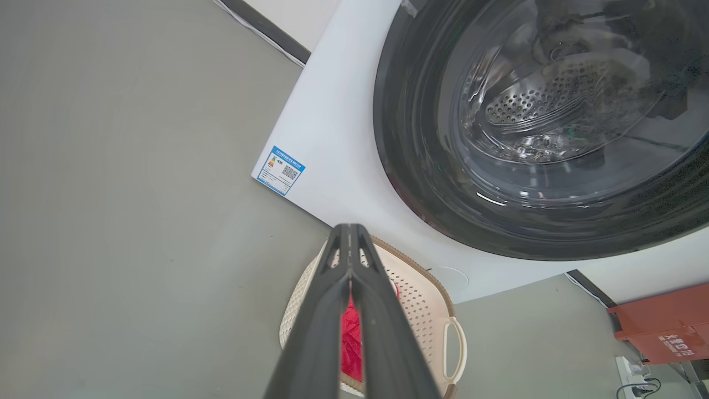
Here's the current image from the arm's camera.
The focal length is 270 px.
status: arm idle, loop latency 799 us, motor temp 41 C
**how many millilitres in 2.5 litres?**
2.5 litres is 2500 millilitres.

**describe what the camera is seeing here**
A tilted view from above a grey floor shows a white front-loading machine with a dark round door, and a gripper reaching over a pale basket with red fabric in it.

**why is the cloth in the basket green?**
It isn't green, the cloth in the basket is red.

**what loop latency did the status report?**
799 us

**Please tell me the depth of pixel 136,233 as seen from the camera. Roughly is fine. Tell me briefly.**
427 millimetres, roughly.

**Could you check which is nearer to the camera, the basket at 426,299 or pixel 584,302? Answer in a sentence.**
The basket at 426,299 is nearer.

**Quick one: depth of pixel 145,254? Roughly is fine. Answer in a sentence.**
It's roughly 419 millimetres from the lens.

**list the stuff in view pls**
A front-loading washer, a basket with cloth in it, a gripper, a reddish box with white lettering, a power strip with cables, and the floor.

